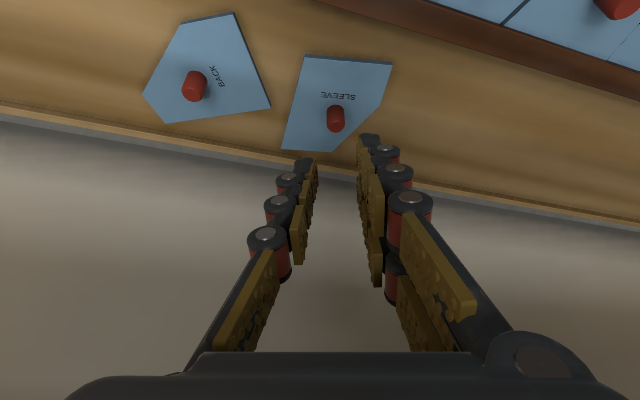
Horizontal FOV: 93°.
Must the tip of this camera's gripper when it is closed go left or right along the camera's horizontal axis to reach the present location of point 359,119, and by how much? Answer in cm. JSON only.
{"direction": "right", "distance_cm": 2.0}

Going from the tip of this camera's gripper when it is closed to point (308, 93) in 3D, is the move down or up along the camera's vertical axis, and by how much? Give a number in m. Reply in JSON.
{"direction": "up", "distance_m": 0.064}

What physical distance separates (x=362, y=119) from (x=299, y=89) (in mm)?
53

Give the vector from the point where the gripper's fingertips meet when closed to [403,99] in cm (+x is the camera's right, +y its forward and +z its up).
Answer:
(5.0, 4.6, 6.3)

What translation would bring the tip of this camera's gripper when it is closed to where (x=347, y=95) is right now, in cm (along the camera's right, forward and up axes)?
(0.9, 3.8, 6.3)

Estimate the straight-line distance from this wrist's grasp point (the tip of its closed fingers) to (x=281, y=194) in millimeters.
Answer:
35

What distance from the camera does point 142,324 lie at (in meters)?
0.206

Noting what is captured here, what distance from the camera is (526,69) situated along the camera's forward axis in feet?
0.636

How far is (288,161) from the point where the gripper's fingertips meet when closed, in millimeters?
105

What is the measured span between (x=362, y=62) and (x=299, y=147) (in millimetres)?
88

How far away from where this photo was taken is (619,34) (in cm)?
15.9

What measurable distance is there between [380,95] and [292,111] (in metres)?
0.063

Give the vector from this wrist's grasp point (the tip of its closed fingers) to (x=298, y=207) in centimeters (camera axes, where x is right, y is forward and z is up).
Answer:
(-1.9, -3.9, -1.2)

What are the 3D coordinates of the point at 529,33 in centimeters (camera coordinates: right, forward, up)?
(11.0, 15.9, 8.8)

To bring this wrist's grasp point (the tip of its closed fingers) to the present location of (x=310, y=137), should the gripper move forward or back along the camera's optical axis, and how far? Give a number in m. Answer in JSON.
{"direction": "forward", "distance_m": 0.073}

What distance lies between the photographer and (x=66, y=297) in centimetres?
20.2

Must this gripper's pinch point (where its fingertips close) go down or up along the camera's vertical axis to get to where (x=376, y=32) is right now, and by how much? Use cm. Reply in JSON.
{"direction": "up", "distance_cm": 8.8}

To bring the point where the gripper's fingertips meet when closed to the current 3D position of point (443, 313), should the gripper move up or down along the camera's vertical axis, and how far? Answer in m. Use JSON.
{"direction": "down", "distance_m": 0.035}

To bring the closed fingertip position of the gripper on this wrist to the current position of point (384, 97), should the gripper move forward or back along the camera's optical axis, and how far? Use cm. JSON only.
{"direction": "forward", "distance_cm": 4.4}

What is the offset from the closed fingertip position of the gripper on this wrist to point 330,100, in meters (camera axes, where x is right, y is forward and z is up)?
(-0.002, 0.042, 0.061)
